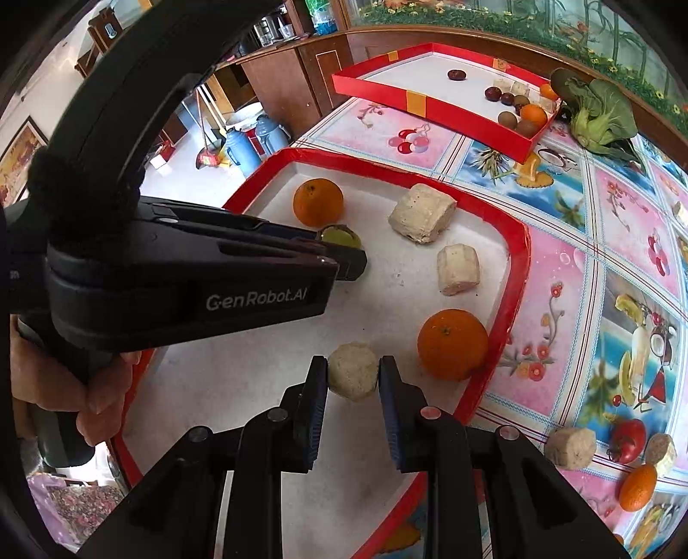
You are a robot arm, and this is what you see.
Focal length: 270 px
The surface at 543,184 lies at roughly 17.7 cm from the camera.
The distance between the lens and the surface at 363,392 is 11.5 cm.
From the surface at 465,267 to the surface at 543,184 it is 14.9 cm.
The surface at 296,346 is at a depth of 15.7 cm.
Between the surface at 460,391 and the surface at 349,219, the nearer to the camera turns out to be the surface at 460,391.
